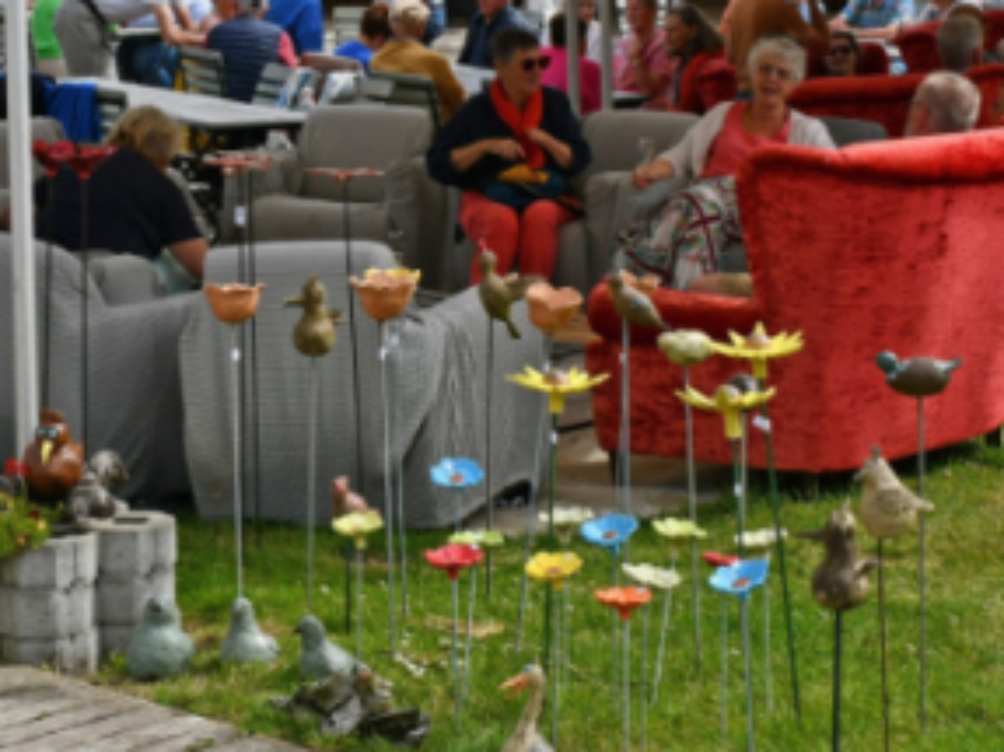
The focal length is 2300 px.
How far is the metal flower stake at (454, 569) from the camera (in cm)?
393.1
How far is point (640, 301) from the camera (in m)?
4.047
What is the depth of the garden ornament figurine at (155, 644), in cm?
434.0
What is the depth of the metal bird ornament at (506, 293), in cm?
431.4
